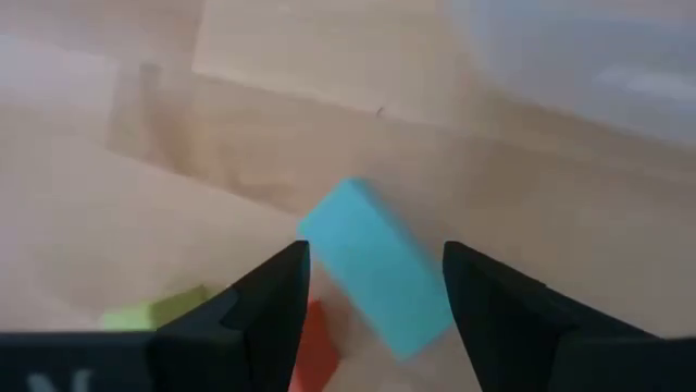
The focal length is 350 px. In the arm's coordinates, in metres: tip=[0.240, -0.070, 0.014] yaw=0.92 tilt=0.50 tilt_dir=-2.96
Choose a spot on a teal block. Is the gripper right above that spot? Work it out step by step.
Teal block: pixel (376, 281)
Where the gripper would land: (392, 245)
Gap right in the picture: about -0.006 m
Gap up in the picture: about -0.013 m
Picture right, in the arm's axes = (cos(yaw), sin(yaw)) = (cos(0.92), sin(0.92)) = (0.606, 0.796)
Picture up, in the arm's axes = (-sin(yaw), cos(yaw)) = (-0.796, 0.606)
Move = gap right * picture right + gap up * picture up = -0.006 * (0.606, 0.796) + (-0.013) * (-0.796, 0.606) = (0.007, -0.013) m
Target = tip + move = (0.240, -0.070) + (0.007, -0.013) = (0.247, -0.083) m
Distance to move = sqrt(0.007^2 + (-0.013)^2) = 0.015 m
Lined up (within 0.02 m)? 0.015 < 0.02, so yes
